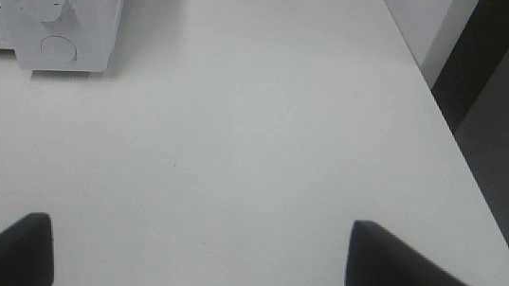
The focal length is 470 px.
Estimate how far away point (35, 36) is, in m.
0.482
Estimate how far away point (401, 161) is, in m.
0.462
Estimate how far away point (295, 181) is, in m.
0.439
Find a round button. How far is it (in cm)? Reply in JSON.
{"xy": [59, 49], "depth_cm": 49.4}
